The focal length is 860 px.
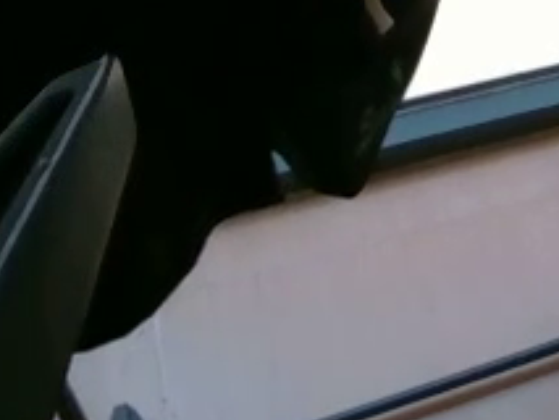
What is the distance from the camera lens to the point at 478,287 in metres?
1.332

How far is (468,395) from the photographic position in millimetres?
1226

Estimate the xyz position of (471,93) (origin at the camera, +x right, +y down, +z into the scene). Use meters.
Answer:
(0.350, -0.213, 1.517)

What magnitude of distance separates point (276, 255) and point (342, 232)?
4.51 inches

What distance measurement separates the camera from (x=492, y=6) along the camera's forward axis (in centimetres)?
141.8

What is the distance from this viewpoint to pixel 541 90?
1.498 meters

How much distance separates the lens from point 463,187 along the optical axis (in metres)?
1.452

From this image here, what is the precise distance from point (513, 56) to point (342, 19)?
1.008 m

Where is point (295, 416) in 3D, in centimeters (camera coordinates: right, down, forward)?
(2.7, 28.6, 124.2)

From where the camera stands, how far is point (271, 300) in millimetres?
1366

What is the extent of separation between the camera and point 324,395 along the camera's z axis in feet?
4.119

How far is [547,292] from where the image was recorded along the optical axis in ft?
4.297

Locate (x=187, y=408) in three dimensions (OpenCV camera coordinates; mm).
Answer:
(-124, 277, 1274)

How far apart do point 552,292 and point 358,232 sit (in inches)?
12.94

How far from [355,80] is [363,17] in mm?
65

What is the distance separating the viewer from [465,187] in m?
1.452
